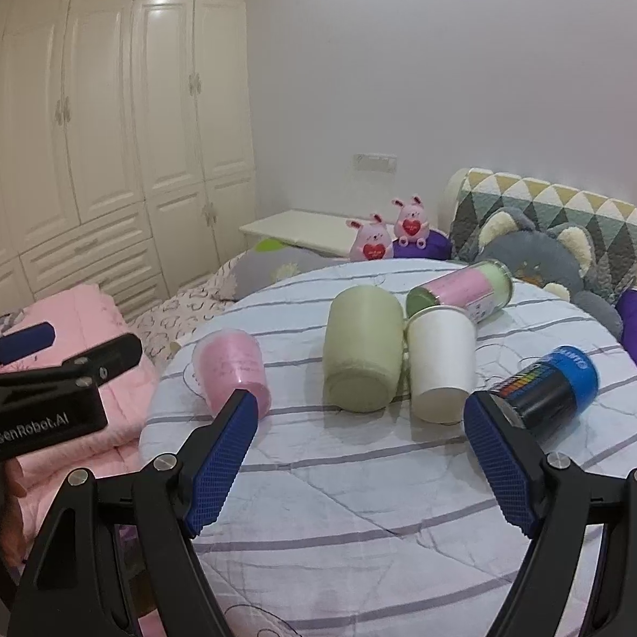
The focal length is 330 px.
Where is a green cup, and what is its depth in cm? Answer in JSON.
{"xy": [364, 343], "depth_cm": 27.9}
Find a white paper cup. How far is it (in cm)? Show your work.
Pixel: (441, 332)
Endpoints: (441, 305), (441, 423)
Size in the image = 423 - 305 = 118 px
True size ≈ 10.6 cm
Distance from the camera = focal length × true size / size in the image = 330 × 10.6 / 118 = 29.6 cm
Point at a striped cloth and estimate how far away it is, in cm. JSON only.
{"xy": [364, 527], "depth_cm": 19.1}
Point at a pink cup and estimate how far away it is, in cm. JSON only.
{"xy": [229, 362], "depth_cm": 26.5}
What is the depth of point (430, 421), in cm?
27.1
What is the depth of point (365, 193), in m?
1.574
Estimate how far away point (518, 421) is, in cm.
19.7
